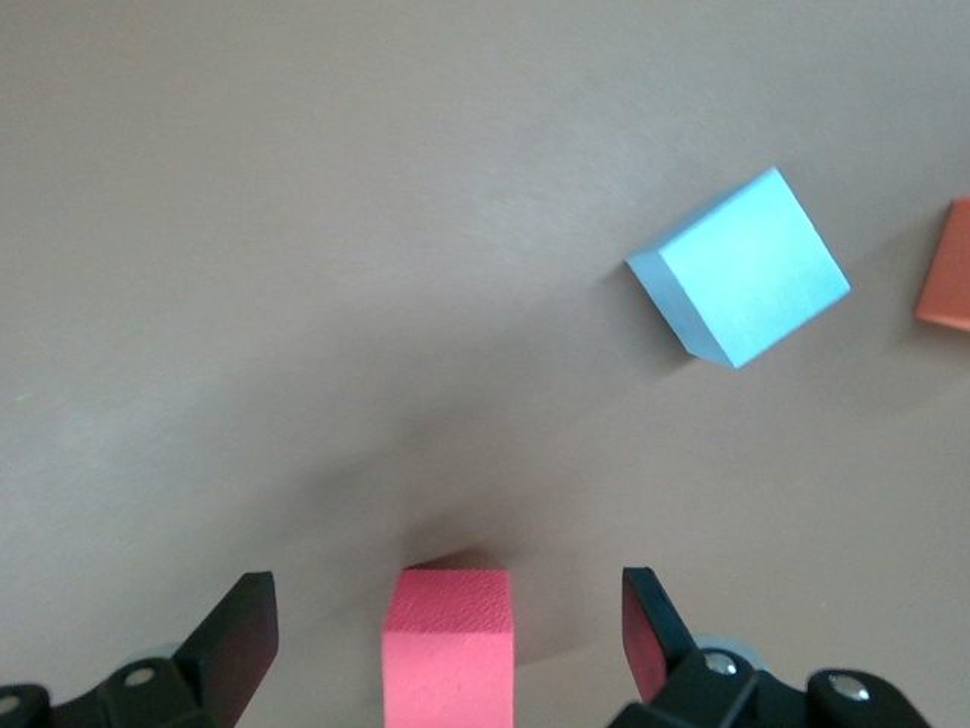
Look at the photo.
**Question:** A speaker who always confuses left and right asks for 'the right one' of the orange cube at pixel (946, 267) and the blue block at pixel (738, 269) in this picture. Which do they actually want, the orange cube at pixel (946, 267) or the blue block at pixel (738, 269)?
**Answer:** the blue block

**Question:** If sunlight bounced off a mirror at the blue block at pixel (738, 269) and landed on the loose red block at pixel (450, 645), which way in the frame would the reflected light travel, left or right?
**Answer:** left

**Question:** If you covered the half of the photo that doesn't show the orange cube at pixel (946, 267), which half would stay visible, left or right?
**Answer:** right

